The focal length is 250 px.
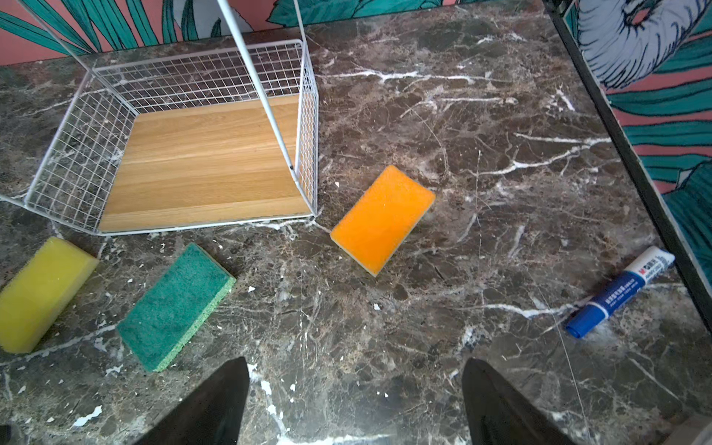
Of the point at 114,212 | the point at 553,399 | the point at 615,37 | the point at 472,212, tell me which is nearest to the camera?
the point at 553,399

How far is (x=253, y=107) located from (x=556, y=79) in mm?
455

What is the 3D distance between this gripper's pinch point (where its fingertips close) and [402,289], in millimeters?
197

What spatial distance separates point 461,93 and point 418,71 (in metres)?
0.077

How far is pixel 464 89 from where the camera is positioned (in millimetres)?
376

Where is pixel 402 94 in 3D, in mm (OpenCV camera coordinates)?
(76, -195, 384)

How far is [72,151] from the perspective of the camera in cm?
40.6

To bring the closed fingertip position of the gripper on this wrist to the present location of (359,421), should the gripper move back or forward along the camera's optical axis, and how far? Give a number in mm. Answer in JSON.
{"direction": "forward", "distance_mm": 148}

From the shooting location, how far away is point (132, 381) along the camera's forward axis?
27.4 cm

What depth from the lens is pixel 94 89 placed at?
45.5cm

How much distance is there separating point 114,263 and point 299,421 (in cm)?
30.5

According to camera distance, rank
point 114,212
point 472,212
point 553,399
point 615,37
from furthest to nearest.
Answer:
point 615,37 > point 114,212 > point 472,212 > point 553,399

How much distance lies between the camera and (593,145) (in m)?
0.323

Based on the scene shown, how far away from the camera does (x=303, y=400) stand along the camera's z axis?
9.96 inches

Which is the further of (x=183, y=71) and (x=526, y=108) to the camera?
(x=183, y=71)

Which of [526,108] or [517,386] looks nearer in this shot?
[517,386]

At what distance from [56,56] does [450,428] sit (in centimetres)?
93.5

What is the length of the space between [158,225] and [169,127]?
15.9cm

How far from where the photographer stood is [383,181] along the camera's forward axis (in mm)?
310

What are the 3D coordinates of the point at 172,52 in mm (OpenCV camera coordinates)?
(-340, -316, 471)

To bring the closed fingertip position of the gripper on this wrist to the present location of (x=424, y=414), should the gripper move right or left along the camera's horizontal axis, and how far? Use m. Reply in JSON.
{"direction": "right", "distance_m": 0.070}

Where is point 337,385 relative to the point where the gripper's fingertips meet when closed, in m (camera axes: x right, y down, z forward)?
(-0.014, 0.098, 0.161)

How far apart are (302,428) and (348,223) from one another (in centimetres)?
20.1

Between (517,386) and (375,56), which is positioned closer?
(517,386)

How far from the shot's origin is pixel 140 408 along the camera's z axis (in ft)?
0.866

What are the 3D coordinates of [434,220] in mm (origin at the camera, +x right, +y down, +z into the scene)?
(100, -11, 307)

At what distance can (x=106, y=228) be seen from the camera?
1.088 ft
